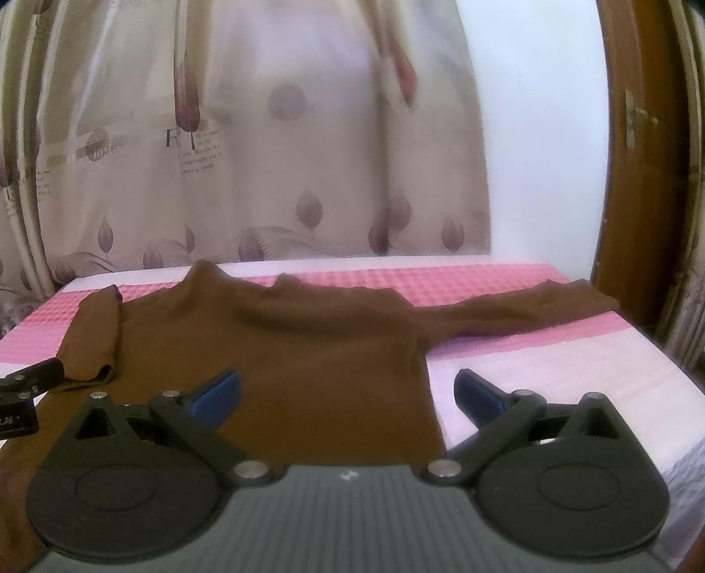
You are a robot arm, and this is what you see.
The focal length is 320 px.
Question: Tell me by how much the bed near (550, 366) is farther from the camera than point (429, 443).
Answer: 3.2 inches

